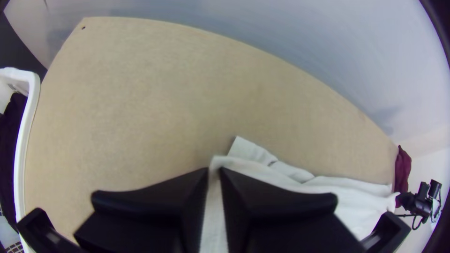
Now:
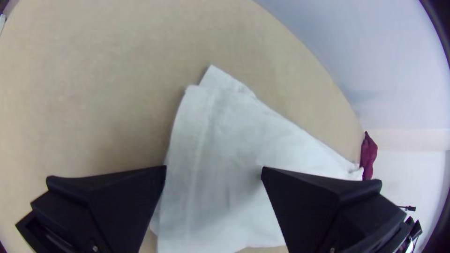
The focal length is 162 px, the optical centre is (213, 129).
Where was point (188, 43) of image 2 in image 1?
[216, 116]
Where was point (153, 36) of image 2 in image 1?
[186, 114]
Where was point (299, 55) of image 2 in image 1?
[320, 96]
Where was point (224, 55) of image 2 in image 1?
[248, 122]
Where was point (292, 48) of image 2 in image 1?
[312, 93]
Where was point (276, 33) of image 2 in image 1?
[294, 82]
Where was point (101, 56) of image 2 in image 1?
[145, 135]
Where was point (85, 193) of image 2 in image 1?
on the gripper
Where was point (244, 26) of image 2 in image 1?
[264, 85]
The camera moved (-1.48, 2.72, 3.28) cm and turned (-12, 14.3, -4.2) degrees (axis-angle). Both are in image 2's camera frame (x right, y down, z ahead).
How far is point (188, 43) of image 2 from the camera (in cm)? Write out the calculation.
Match in image 1: (216, 116)
Lens distortion: too large to triangulate
Depth by eye ≈ 12.9 cm
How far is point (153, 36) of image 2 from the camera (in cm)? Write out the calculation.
Match in image 1: (186, 114)
Lens distortion: too large to triangulate
Depth by eye ≈ 11.4 cm
